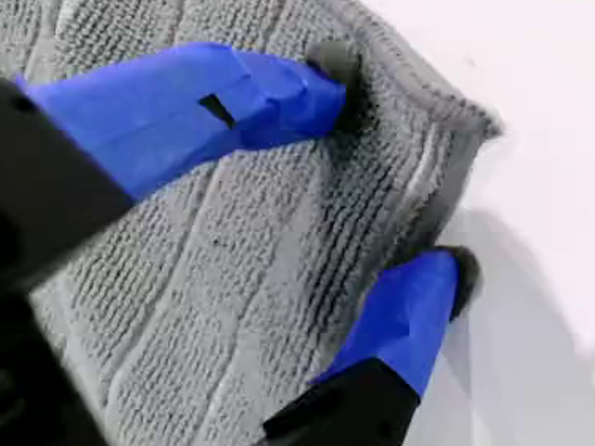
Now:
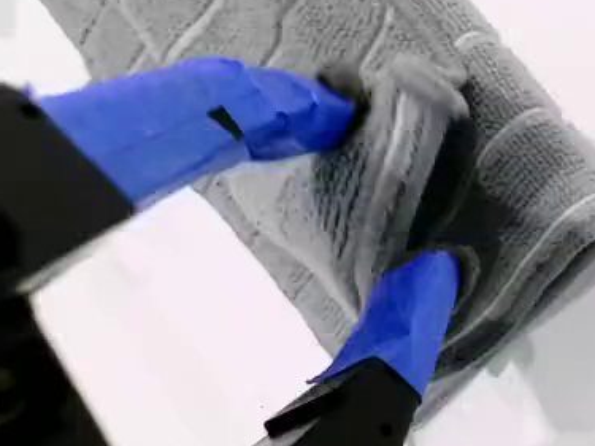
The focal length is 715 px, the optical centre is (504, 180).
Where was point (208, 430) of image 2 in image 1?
out of view
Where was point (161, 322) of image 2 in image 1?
out of view
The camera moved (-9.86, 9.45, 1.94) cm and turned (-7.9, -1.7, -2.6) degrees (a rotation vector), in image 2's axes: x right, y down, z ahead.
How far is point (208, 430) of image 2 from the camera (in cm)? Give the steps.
Same point in image 1: out of view, so can't triangulate
Depth by eye ≈ 28.4 cm
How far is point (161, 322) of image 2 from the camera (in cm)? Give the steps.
Same point in image 1: out of view, so can't triangulate
Depth by eye ≈ 28.9 cm
